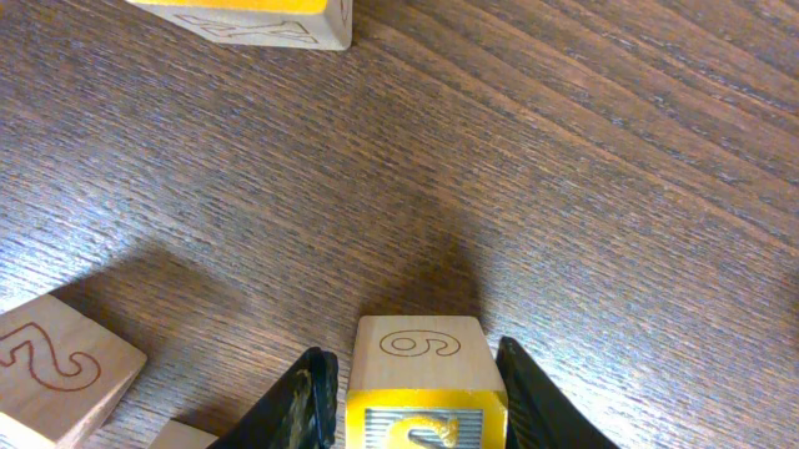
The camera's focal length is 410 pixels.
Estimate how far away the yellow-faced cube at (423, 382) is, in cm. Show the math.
Actual span: about 2.9 cm
Edges: (350, 382), (502, 382)
Span in the image = 502 - 350 = 152 px
Depth = focal length * actual span / span in the image = 410 * 2.9 / 152 = 7.8 cm
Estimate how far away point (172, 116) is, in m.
0.094
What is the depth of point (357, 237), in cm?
10.1
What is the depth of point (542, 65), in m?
0.091
